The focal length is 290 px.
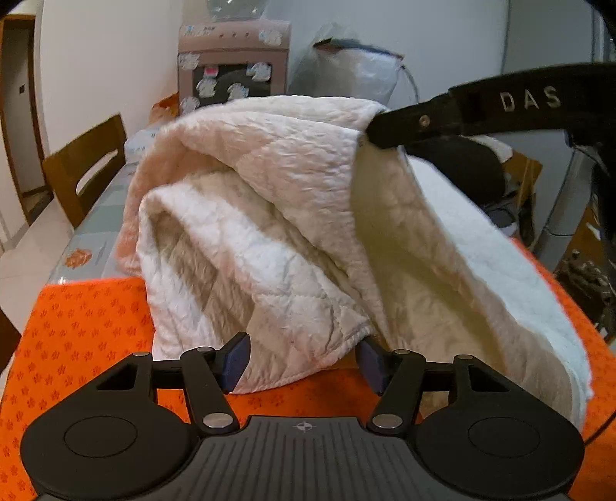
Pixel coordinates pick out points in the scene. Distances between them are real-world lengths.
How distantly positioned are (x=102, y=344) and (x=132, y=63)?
2.928 feet

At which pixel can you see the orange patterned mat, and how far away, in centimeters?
(84,315), 20.1 centimeters

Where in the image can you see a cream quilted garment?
(277, 215)

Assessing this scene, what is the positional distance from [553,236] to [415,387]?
1.106 metres

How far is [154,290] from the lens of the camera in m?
0.169

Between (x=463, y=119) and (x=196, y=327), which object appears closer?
(x=463, y=119)

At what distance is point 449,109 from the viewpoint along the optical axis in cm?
7.7

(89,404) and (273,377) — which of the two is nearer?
(89,404)

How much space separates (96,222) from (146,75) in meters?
0.667

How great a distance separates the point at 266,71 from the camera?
0.614 m

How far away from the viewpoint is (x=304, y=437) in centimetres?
5.6

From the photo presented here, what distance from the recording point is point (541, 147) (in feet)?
2.748

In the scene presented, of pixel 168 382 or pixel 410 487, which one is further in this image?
pixel 168 382

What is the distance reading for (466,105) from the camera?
0.072 m

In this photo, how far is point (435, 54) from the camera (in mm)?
910

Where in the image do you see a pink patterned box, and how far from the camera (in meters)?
[233, 65], 0.577 meters

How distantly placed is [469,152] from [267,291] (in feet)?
1.258

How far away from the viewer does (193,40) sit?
496mm

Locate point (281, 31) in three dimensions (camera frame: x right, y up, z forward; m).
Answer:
(-0.059, 0.596, 0.545)

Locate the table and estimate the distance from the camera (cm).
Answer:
(96,215), 33.7 cm

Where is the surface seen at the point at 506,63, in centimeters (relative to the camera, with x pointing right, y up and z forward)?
(90.0, 92.1, 80.8)
